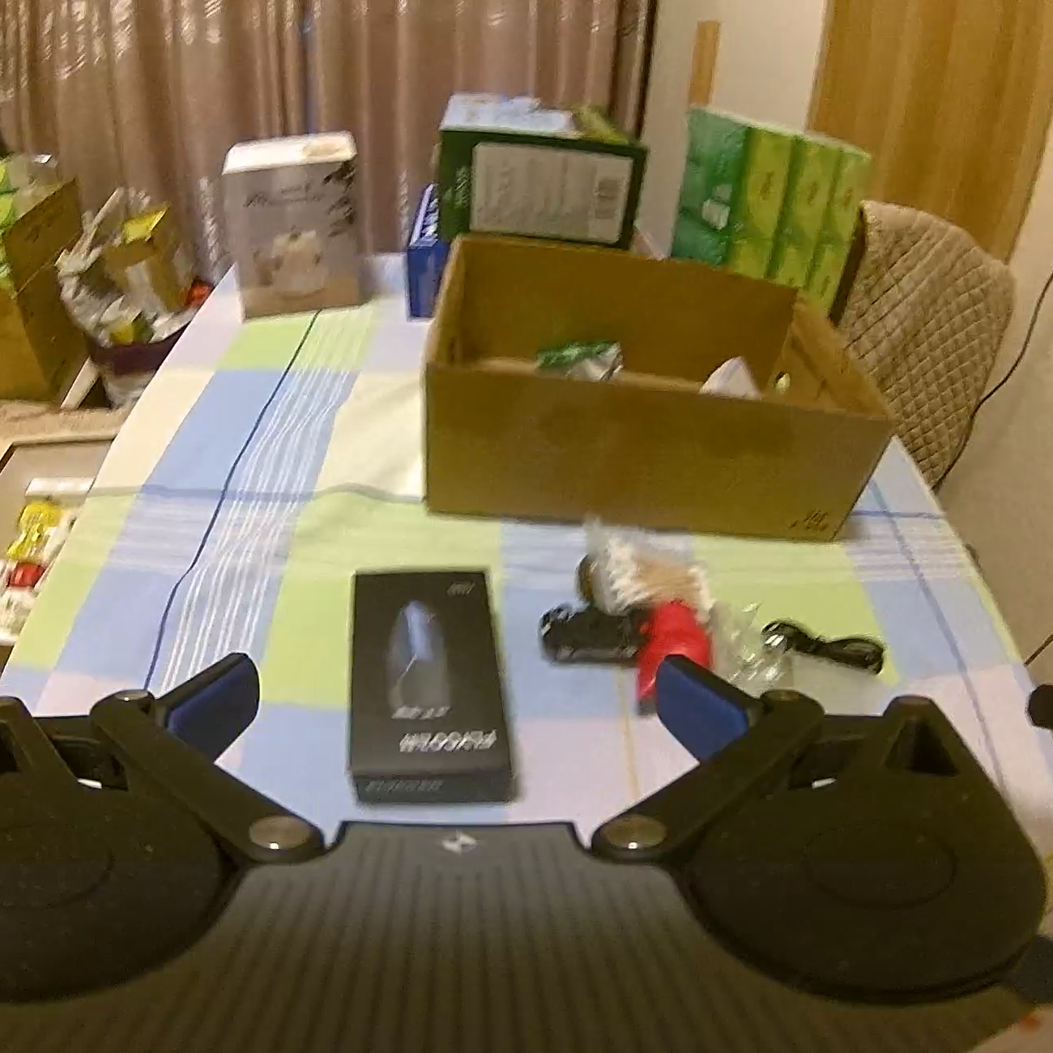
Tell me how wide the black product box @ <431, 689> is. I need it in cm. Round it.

around 8 cm

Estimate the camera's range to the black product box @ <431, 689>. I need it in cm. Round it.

around 29 cm

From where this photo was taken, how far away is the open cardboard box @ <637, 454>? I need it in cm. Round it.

around 38 cm

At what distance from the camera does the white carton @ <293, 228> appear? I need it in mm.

around 559 mm

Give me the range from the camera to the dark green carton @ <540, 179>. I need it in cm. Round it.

around 52 cm

